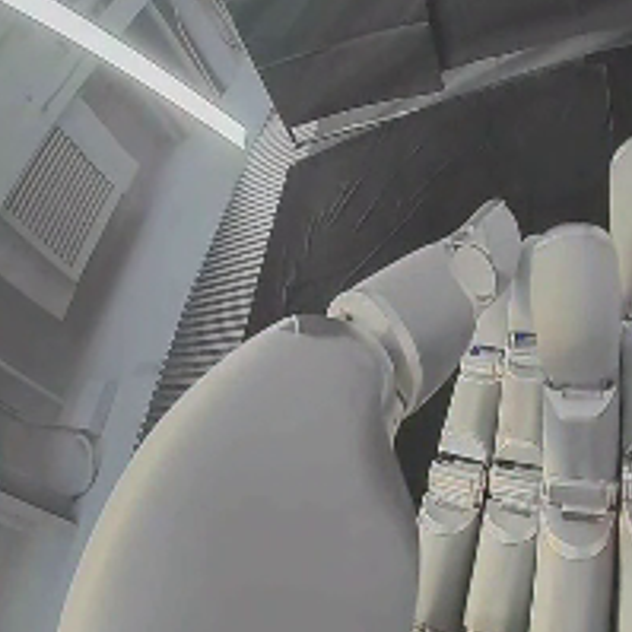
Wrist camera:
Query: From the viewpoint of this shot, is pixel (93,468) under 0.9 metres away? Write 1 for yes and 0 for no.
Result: 0
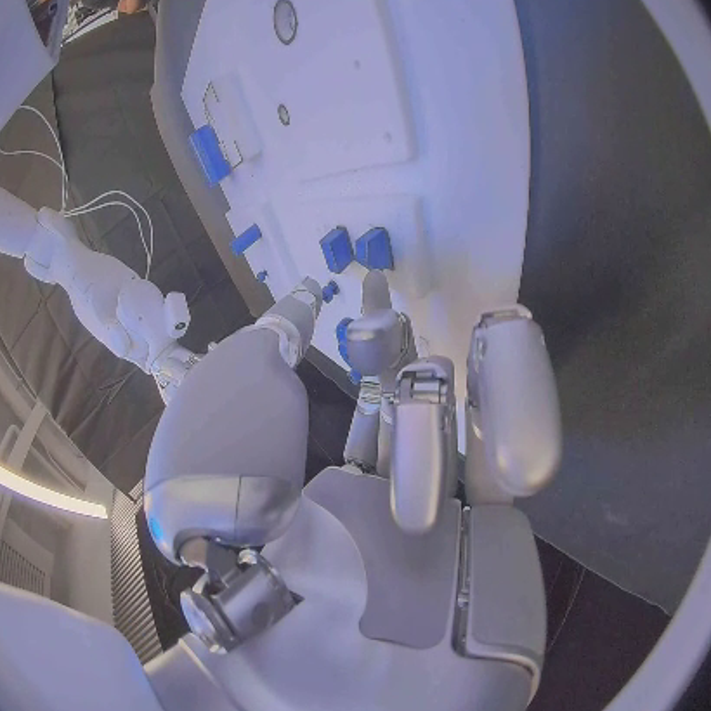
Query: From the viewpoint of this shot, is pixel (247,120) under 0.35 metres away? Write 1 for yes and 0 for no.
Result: 1
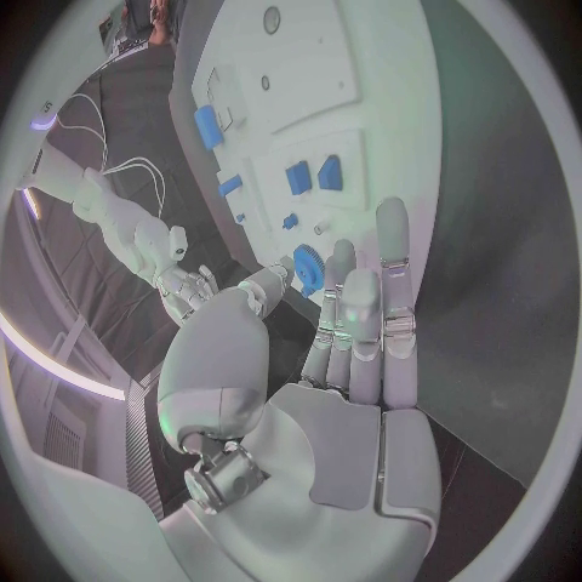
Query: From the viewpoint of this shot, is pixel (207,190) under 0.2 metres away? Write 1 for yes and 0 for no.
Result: 0
